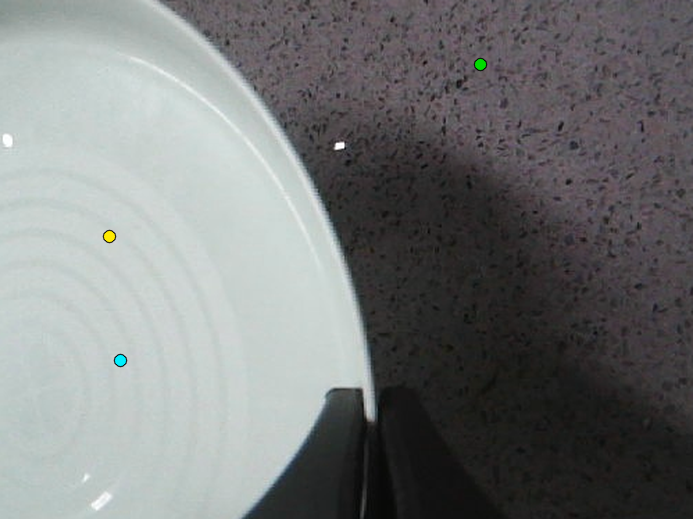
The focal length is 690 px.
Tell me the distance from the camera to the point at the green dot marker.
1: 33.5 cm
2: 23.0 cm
2
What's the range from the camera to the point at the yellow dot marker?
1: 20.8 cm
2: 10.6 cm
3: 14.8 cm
3
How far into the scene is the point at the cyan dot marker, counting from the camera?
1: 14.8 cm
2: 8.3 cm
1
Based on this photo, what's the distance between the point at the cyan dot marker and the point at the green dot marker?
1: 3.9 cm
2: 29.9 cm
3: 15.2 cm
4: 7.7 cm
3
